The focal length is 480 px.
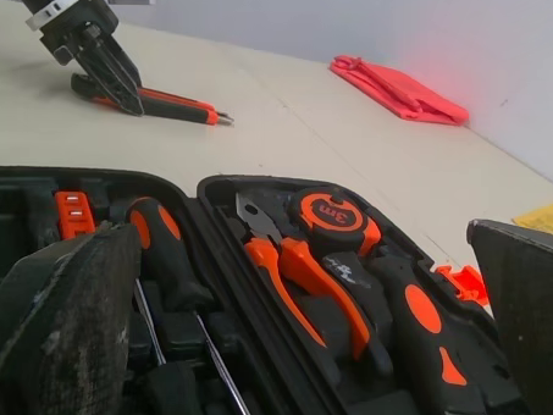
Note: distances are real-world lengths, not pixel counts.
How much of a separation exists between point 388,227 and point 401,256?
2.8 centimetres

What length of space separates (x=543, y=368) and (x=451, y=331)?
214 millimetres

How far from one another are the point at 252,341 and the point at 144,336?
0.160 feet

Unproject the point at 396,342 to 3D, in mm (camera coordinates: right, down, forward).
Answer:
(63, 72, 259)

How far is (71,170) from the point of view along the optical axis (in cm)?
28.8

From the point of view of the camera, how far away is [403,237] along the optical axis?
1.134ft

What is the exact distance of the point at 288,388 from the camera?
0.667ft

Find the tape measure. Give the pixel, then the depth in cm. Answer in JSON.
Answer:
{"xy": [332, 214], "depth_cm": 34.1}

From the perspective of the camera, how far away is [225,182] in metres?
0.339

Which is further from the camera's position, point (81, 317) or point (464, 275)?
point (464, 275)

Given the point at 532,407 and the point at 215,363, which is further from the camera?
the point at 215,363

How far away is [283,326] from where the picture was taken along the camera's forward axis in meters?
0.234

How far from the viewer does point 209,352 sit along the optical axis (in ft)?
0.718

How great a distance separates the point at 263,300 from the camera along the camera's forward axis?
24.6 centimetres

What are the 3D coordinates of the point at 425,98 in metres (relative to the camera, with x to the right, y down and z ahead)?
(0.238, -0.175, 0.785)

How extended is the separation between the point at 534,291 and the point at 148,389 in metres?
0.157

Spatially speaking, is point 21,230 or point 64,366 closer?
point 64,366

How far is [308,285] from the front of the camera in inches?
11.24
